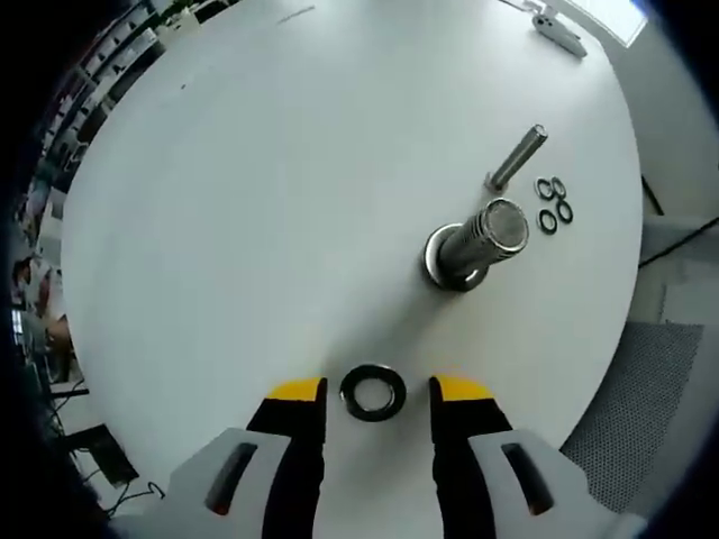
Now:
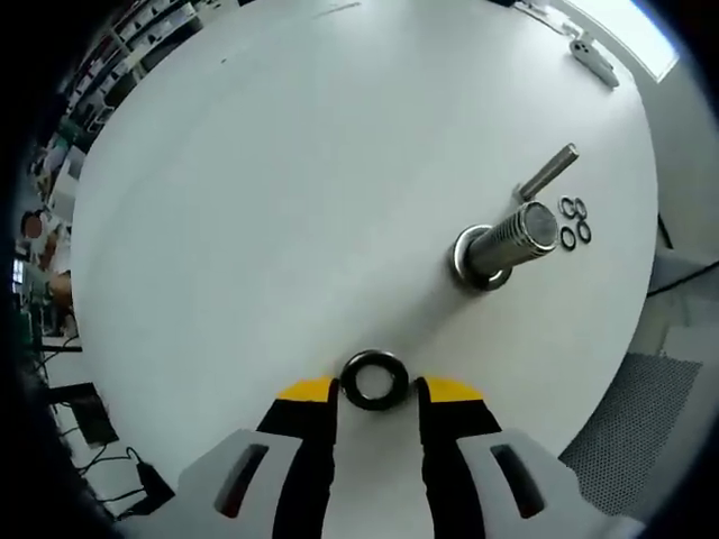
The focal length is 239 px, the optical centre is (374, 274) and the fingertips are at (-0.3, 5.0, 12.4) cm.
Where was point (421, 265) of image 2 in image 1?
[396, 272]
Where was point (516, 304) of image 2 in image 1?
[502, 297]
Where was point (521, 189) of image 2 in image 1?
[492, 178]
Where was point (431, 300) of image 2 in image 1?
[413, 306]
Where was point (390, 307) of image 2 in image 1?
[374, 318]
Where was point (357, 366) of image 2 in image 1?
[354, 380]
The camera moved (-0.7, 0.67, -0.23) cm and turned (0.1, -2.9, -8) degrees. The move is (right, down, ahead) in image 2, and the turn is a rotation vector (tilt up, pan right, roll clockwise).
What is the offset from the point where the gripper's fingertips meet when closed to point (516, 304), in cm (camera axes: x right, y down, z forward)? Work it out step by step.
In image 1: (502, 297)
Lens distortion: significant, but it mostly cancels in the depth
With the camera's turn undone = (502, 297) rotated by (-0.1, 2.9, 8) degrees = (513, 317)
Shift in y = 317 - 304 = 13 px
Pixels from centre = 317 - 274 = 43 px
Depth = (focal length × move down - pixels from centre × move ahead) / shift = (239 × 0.67 - 43 × (-0.23)) / 13 = (160.13 - (-9.89)) / 13 = 170.02 / 13 = 13.1 cm
Right of the camera ≈ 9.0 cm
Down from the camera ≈ 1.9 cm
Offset = (right, down, depth) - fingertips = (9.0, 1.9, 13.1) - (-0.3, 5.0, 12.4) = (9.3, -3.1, 0.7) cm
Would the fingertips close on that exact spot? no
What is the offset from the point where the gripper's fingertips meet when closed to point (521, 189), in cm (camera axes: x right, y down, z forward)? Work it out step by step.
In image 1: (492, 178)
Lens distortion: too large to triangulate
Depth ≈ 13.1 cm
Right of the camera ≈ 9.9 cm
Down from the camera ≈ -5.7 cm
Offset = (right, down, depth) - fingertips = (9.9, -5.7, 13.1) - (-0.3, 5.0, 12.4) = (10.2, -10.7, 0.7) cm
Would the fingertips close on that exact spot? no
